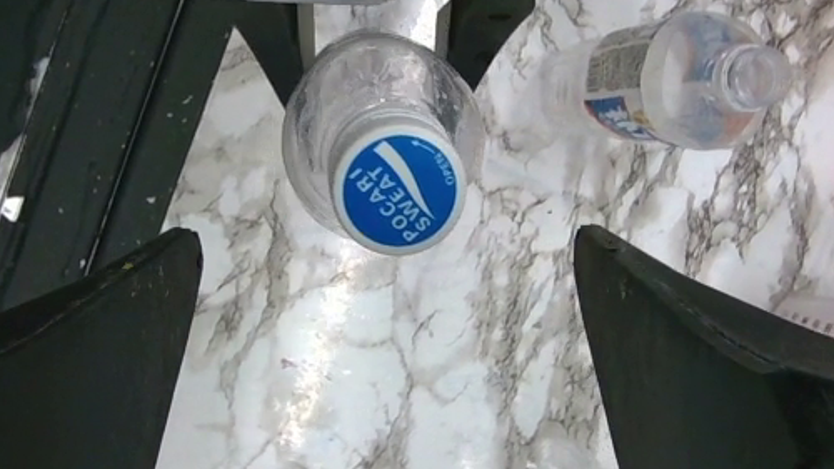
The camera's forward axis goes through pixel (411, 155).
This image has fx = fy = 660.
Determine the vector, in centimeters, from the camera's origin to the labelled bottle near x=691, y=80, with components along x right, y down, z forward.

(13.4, -3.5, 31.1)

